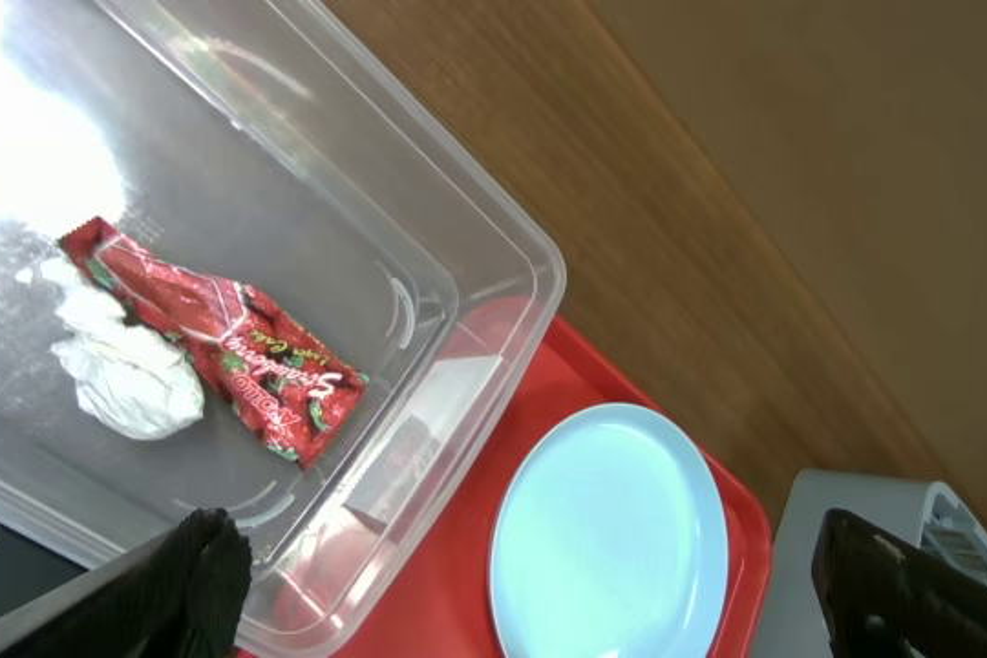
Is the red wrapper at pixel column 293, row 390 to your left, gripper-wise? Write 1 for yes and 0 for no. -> 1
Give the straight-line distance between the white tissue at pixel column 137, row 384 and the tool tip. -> 19.8 cm.
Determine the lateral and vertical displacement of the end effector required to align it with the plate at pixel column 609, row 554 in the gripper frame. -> Right 4.9 cm, down 21.8 cm.
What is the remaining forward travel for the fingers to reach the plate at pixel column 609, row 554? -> 20.2 cm.
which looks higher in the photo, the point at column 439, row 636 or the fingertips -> The fingertips.
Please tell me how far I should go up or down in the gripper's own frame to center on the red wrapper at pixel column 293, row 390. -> Down 7.3 cm.
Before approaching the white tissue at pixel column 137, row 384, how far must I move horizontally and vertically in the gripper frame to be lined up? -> Left 15.0 cm, down 4.5 cm.
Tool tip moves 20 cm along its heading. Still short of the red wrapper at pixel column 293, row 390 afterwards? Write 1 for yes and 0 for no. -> 0
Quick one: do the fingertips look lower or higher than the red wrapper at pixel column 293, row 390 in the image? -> Lower.
